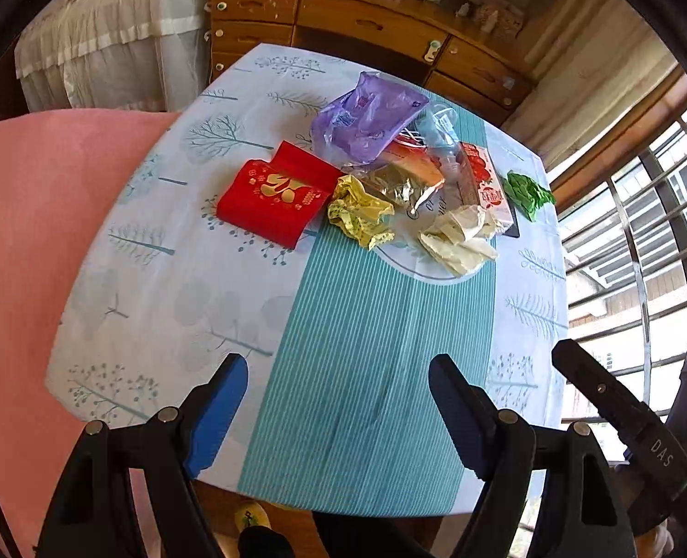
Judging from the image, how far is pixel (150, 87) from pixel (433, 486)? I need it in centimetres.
about 153.8 cm

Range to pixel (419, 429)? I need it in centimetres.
about 24.8 cm

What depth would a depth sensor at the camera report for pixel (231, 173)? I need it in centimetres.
about 29.0 cm

